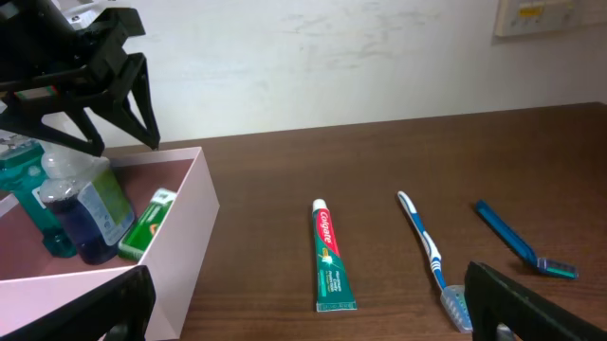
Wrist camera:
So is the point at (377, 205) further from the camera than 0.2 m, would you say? yep
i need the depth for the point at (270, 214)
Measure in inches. 15.7 in
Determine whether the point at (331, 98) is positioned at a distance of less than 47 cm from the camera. nope
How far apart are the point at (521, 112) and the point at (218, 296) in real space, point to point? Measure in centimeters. 63.4 cm
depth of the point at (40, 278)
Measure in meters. 0.212 m
